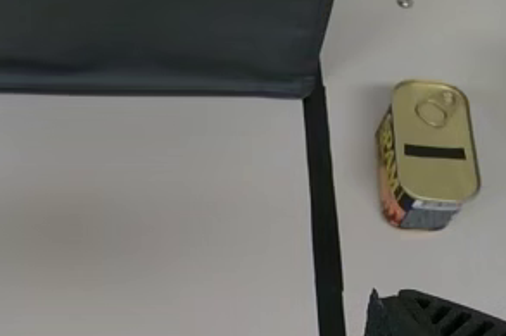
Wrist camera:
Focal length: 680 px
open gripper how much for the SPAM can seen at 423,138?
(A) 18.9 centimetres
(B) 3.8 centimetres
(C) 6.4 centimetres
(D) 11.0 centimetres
C
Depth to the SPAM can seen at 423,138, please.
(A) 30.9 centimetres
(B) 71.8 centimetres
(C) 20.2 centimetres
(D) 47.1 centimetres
D
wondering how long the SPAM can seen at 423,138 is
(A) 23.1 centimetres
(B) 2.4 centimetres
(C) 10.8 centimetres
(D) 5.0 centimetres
C
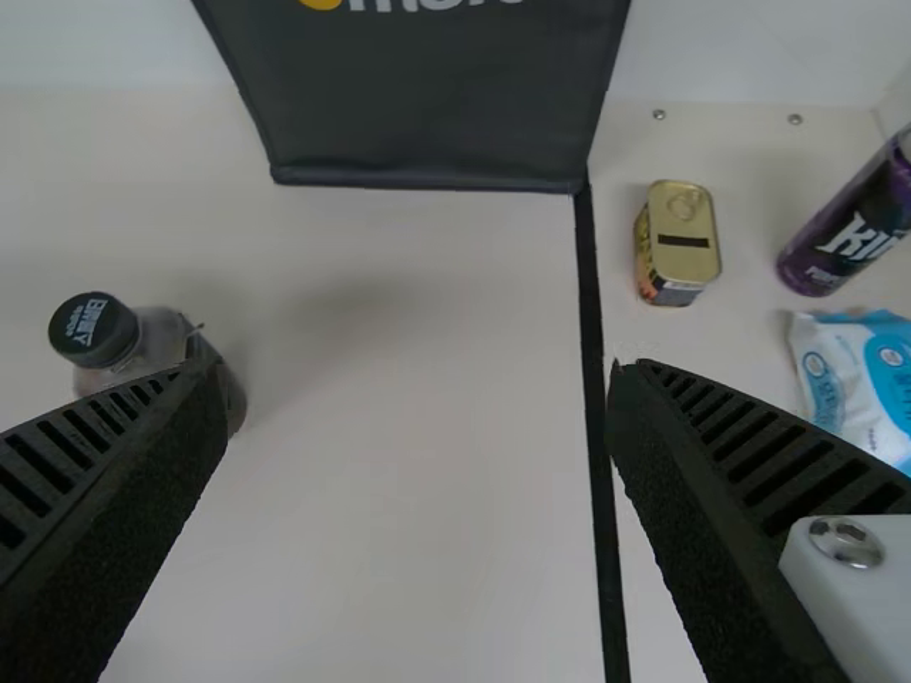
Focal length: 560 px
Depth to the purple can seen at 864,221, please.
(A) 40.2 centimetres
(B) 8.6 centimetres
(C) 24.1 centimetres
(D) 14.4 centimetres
A
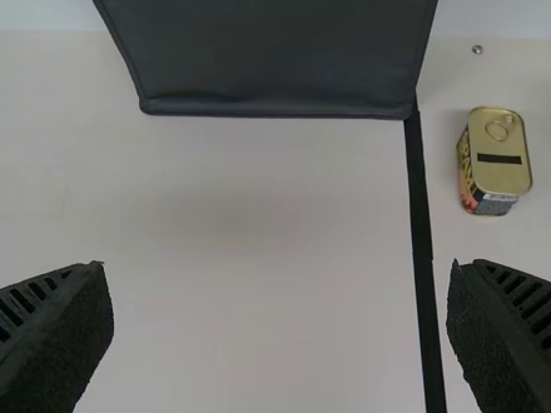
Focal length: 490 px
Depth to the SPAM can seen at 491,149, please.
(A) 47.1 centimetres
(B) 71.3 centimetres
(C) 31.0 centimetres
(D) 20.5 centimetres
A
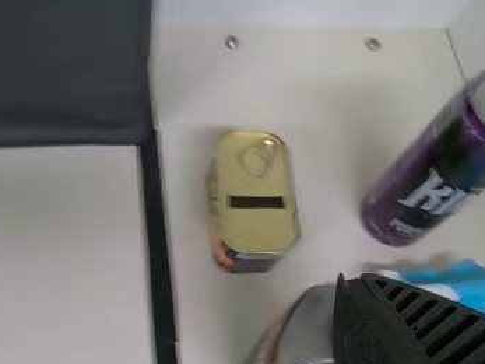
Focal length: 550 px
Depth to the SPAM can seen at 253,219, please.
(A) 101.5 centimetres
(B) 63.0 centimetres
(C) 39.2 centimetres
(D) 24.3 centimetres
C
